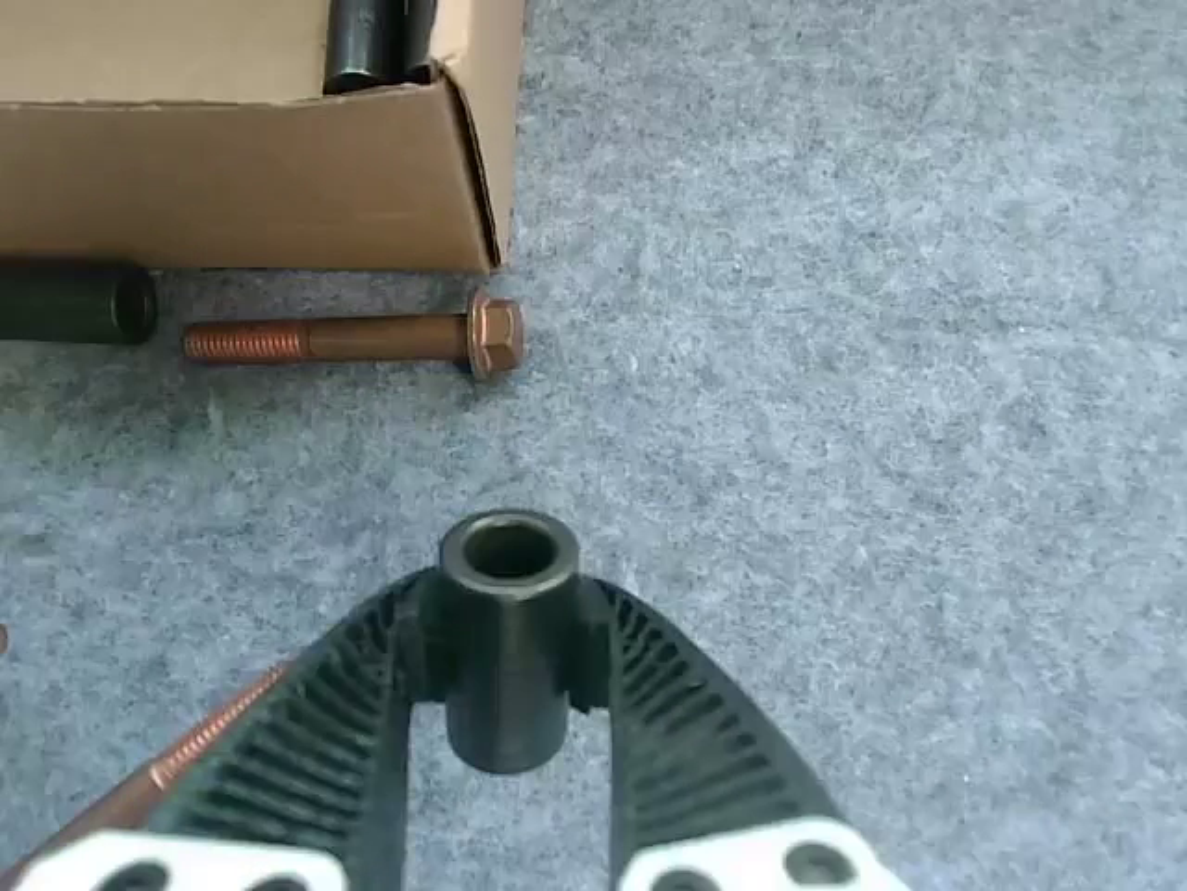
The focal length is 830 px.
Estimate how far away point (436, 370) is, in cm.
19.2
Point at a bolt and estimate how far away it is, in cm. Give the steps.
Location: (353, 336)
Edges: (184, 335), (522, 335)
Size in pixels = 522 - 184 = 338 px
Real size ≈ 7.3 cm
Distance from the camera = focal length * real size / size in pixels = 830 * 7.3 / 338 = 17.9 cm
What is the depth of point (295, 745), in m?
0.088
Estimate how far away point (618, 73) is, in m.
0.216
